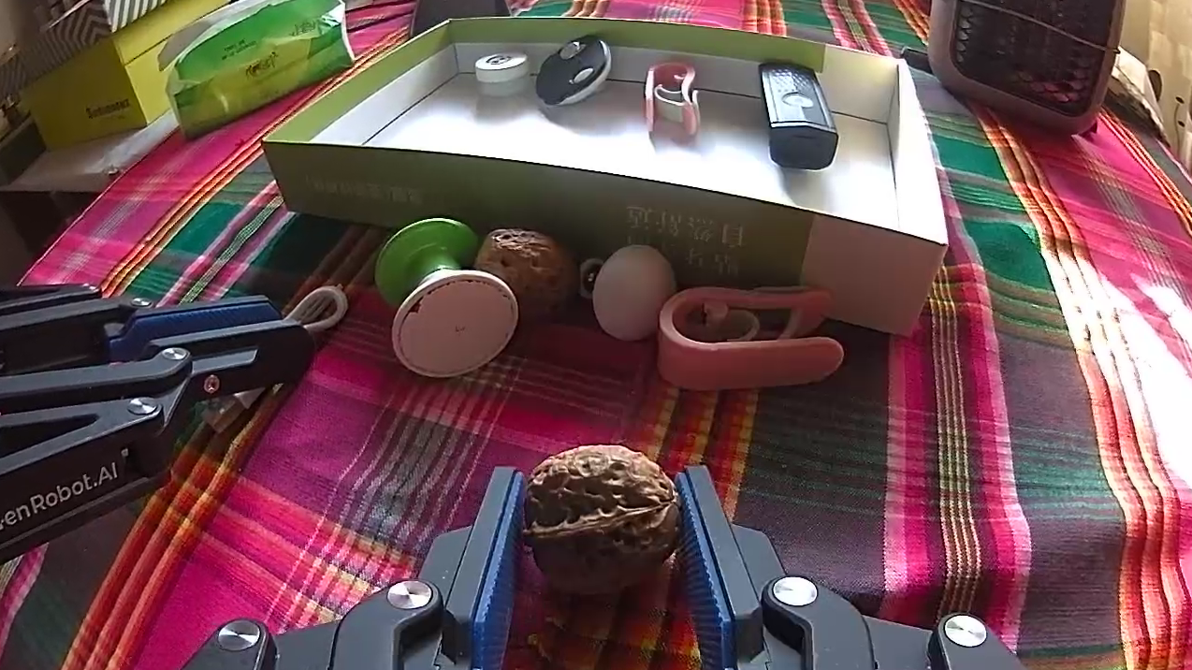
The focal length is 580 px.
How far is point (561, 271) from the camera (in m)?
0.154
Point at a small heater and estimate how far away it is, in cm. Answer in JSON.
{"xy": [1026, 1], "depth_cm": 20.3}
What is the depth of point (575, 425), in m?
0.144
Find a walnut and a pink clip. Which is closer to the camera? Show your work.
Walnut: at (600, 507), depth ≈ 10.2 cm
Pink clip: at (709, 351), depth ≈ 13.6 cm
Comparison: 10.2 < 13.6
Closer: walnut
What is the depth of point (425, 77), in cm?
27.9
